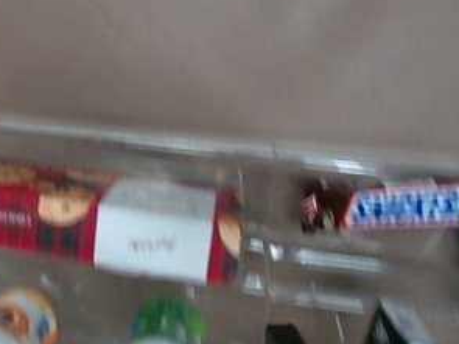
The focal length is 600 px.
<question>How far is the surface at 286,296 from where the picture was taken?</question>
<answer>Approx. 503 mm.</answer>
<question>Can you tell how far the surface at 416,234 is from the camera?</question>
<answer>Approx. 496 mm.</answer>
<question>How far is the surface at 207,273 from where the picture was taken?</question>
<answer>Approx. 391 mm.</answer>
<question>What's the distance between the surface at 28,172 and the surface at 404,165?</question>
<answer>Approx. 290 mm.</answer>
